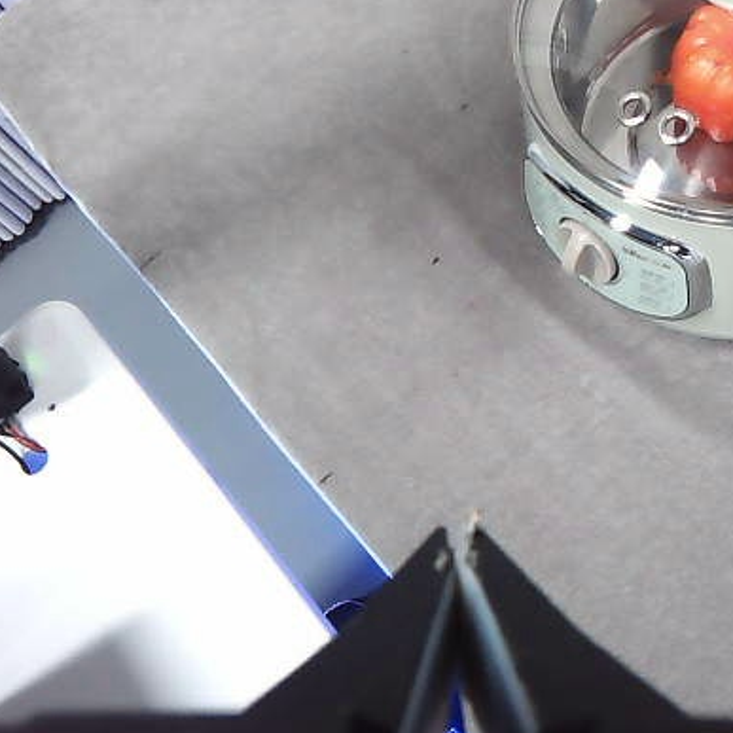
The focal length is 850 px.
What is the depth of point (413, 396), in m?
0.524
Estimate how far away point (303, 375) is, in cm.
54.6
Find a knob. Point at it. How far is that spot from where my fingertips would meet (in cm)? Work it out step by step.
Where the fingertips would meet: pixel (457, 548), depth ≈ 13.4 cm
Knob: pixel (588, 258), depth ≈ 43.7 cm
Ahead = object depth − fingertip depth = 43.7 − 13.4 = 30.3 cm
Right of the fingertips ≈ 6.6 cm
Down from the fingertips ≈ -9.0 cm
Total distance = √(ahead² + right² + down²) = √(30.3² + 6.6² + (-9.0)²) = 32.3 cm
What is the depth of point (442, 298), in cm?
54.6
